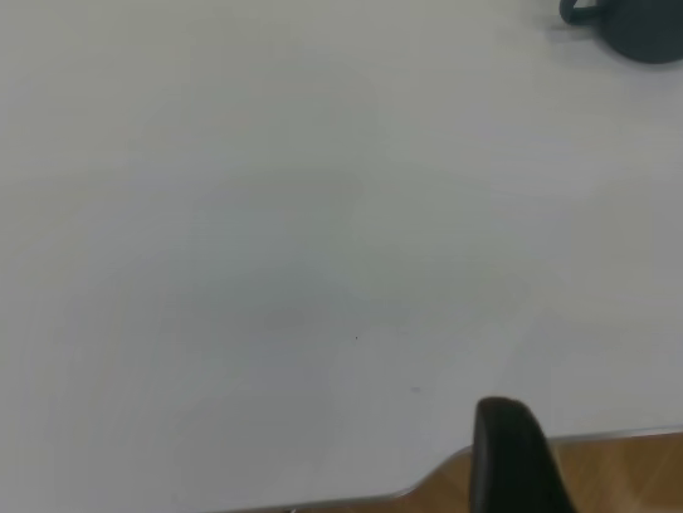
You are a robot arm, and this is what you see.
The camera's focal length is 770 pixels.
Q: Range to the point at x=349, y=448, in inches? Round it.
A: about 18 inches
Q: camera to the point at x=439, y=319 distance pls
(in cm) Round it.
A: about 49 centimeters
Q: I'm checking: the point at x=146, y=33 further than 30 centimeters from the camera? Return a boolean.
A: true
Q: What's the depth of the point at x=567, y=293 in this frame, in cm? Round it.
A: about 50 centimeters
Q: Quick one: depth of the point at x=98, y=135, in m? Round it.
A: about 0.54 meters
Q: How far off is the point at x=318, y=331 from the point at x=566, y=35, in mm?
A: about 305 millimeters
